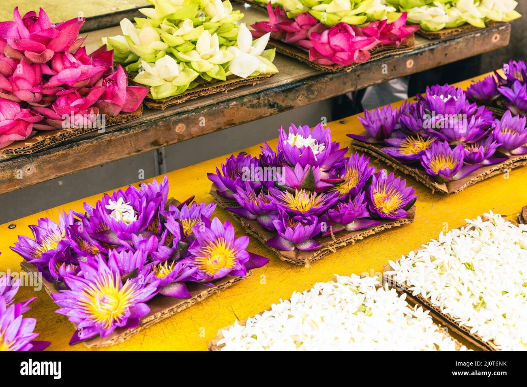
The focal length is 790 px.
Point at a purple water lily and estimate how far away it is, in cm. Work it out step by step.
Position in the image: (103, 299)
Opposite edges: (56, 303), (156, 292)
Apparent size = √((156 − 56)² + (303 − 292)²) = 101 px
Actual size ≈ 11.9 cm
Depth = focal length × actual size ÷ apparent size = 790 × 11.9 ÷ 101 = 93.1 cm
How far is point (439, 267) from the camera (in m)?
1.024
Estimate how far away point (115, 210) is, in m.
1.028
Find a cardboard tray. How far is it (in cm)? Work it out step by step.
Position in the image: (219, 334)
Opposite edges: (208, 343), (455, 339)
Apparent size = √((455 − 208)² + (343 − 339)²) = 247 px
Actual size ≈ 29.1 cm
Depth = focal length × actual size ÷ apparent size = 790 × 29.1 ÷ 247 = 93.1 cm
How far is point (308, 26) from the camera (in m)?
1.408
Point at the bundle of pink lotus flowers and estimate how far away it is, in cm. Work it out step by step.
Position in the image: (333, 37)
Opposite edges: (252, 31), (405, 40)
Apparent size = √((405 − 252)² + (40 − 31)²) = 153 px
Actual size ≈ 27.0 cm
Depth = focal length × actual size ÷ apparent size = 790 × 27.0 ÷ 153 = 139.4 cm
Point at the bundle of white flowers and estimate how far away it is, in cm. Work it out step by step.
Position in the image: (341, 320)
Opposite edges: (223, 331), (465, 348)
Apparent size = √((465 − 223)² + (348 − 331)²) = 243 px
Actual size ≈ 28.6 cm
Depth = focal length × actual size ÷ apparent size = 790 × 28.6 ÷ 243 = 93.0 cm
